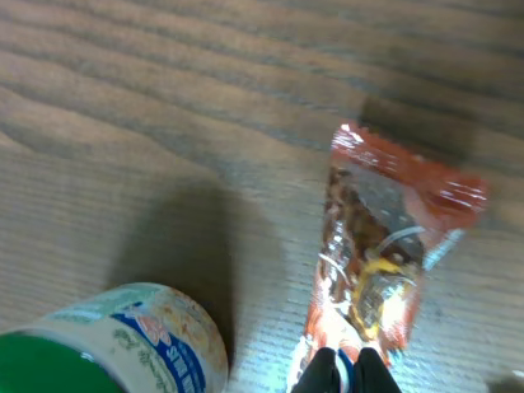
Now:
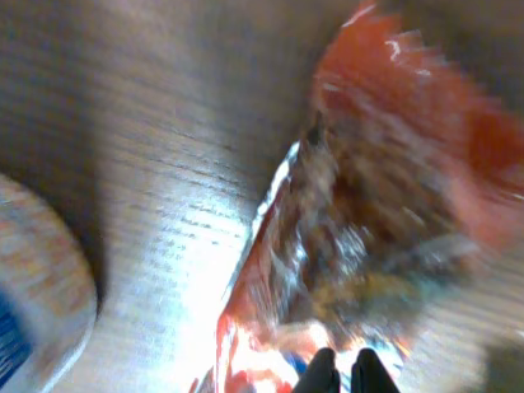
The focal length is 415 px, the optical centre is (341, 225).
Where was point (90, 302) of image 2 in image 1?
[226, 368]
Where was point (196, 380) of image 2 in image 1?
out of view
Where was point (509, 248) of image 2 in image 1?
[485, 309]
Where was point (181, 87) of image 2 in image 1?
[278, 234]
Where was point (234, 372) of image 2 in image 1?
out of view
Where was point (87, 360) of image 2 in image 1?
out of view
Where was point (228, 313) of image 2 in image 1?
hidden
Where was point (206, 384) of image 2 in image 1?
out of view
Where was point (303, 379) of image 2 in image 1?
on the gripper
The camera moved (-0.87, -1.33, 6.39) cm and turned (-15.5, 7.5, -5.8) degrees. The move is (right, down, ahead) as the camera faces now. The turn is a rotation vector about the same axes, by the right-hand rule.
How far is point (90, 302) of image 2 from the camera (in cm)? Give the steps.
Match in image 1: (226, 368)
Lens distortion: small
With the camera's turn undone = (226, 368) rotated by (15.5, -7.5, 5.8) degrees = (164, 239)
Shift in x = 164 - 90 = 74 px
Pixels from centre = 164 - 341 = -177 px
Depth = (focal length * move right - pixels from centre * move ahead) / shift = (415 * (-0.87) - (-177) * 6.39) / 74 = (-361.05 - (-1131.03)) / 74 = 769.98 / 74 = 10.4 cm
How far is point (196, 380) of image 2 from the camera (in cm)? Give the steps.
Match in image 1: out of view, so can't triangulate
Estimated depth: about 11.7 cm
